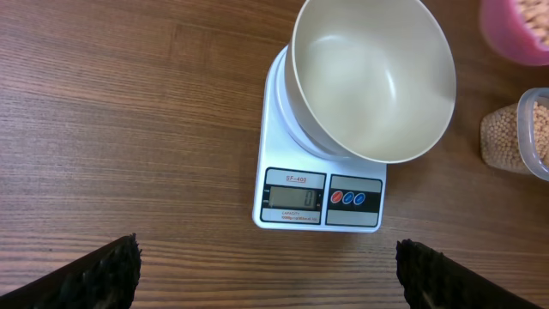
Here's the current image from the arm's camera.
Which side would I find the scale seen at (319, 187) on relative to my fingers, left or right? Right.
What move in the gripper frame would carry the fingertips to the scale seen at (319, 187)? 4.7 cm to the right / 8.9 cm down / 18.0 cm forward.
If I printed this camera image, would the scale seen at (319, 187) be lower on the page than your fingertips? No.
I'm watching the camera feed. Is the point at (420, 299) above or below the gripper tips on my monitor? Below.
